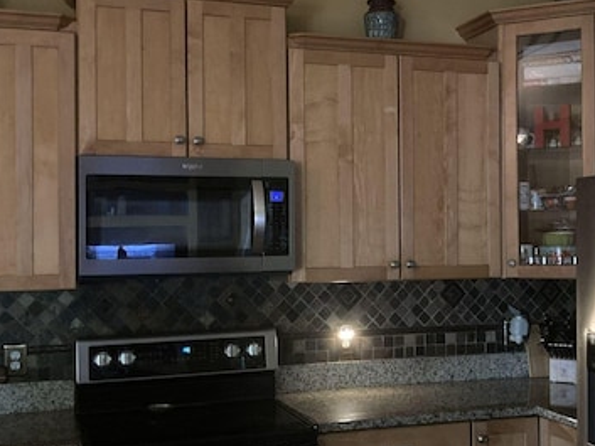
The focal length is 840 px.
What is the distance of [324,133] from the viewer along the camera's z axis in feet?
10.7

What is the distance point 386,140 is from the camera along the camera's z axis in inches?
132

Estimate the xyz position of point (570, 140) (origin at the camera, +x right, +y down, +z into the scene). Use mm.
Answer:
(1093, -331, 3308)

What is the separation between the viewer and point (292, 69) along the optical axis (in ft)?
10.6

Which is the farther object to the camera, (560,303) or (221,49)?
(560,303)

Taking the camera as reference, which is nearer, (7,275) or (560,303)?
(7,275)

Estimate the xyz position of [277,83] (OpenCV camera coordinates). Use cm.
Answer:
(-7, -53, 321)

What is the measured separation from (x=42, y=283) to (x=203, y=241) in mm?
563

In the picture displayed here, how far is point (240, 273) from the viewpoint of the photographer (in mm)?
3263

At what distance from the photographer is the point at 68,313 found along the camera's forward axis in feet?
10.7

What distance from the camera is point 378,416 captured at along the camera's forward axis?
2.97m

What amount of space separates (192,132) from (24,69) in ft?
1.97

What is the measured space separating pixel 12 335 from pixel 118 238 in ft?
1.98

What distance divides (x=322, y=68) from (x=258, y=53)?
0.26 m

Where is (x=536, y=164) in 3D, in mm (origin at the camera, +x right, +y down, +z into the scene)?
(981, -242, 3398)

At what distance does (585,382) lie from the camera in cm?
264

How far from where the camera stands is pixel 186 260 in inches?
120

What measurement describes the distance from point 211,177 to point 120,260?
43 centimetres

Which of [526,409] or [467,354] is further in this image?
[467,354]

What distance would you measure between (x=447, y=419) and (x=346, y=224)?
0.84 metres

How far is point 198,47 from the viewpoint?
3122 millimetres
